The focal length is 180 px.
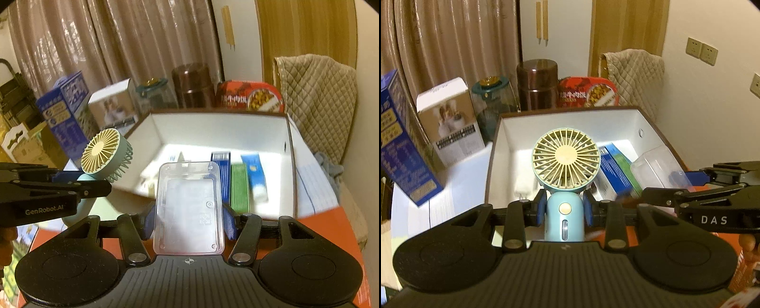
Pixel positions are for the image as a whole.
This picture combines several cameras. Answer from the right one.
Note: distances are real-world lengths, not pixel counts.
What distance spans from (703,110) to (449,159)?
1.060m

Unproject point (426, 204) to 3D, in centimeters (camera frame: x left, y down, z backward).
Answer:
(33.7, 12.9, -31.3)

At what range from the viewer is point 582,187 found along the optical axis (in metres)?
0.138

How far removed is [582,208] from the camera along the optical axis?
0.129 m

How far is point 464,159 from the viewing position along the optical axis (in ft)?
1.389

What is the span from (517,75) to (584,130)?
221 millimetres

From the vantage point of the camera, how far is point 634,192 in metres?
0.301

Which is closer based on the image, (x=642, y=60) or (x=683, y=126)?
(x=642, y=60)

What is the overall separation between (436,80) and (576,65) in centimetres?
100.7

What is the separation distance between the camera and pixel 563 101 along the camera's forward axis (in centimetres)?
53.5

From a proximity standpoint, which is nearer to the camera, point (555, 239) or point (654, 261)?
point (654, 261)

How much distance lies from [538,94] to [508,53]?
1003mm

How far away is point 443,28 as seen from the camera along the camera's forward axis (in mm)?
749

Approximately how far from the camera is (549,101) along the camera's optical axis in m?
0.458

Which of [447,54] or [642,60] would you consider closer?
[642,60]

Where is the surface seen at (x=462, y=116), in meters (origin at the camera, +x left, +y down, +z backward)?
(0.240, -0.081, -0.357)

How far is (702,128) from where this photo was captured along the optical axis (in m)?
0.711
